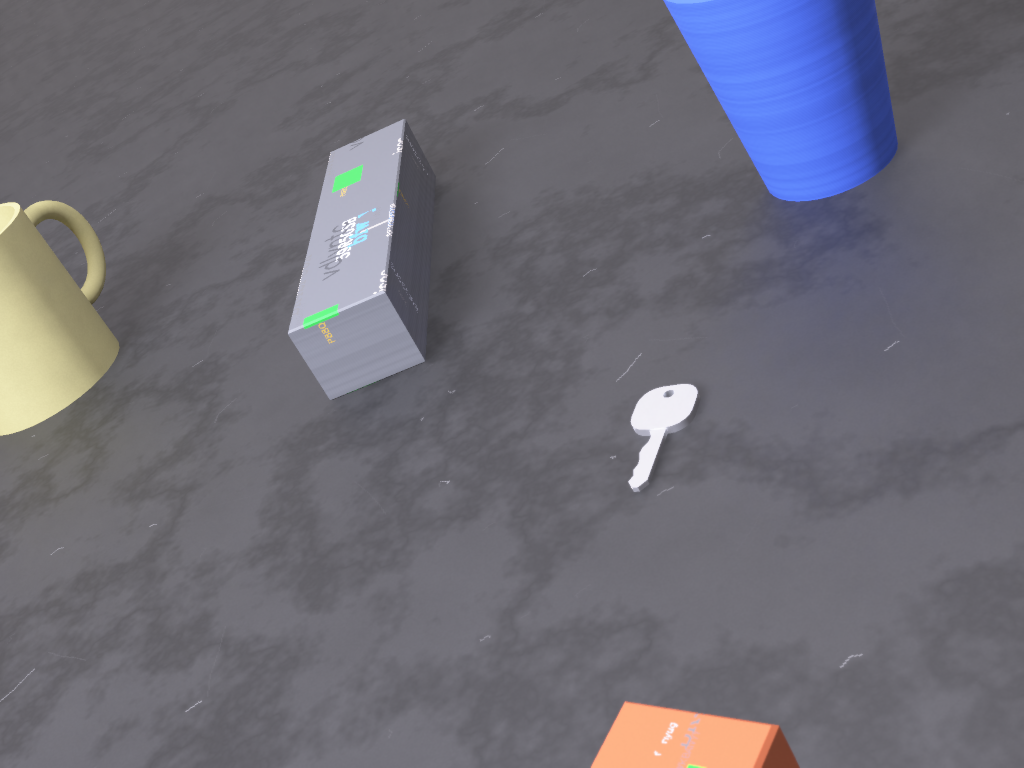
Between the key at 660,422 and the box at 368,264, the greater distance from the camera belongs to the box.
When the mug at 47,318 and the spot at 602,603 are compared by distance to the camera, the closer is the spot at 602,603.
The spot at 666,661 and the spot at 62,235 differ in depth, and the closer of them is the spot at 666,661.
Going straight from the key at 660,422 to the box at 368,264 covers 0.171 m.
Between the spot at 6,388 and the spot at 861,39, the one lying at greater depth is the spot at 6,388.
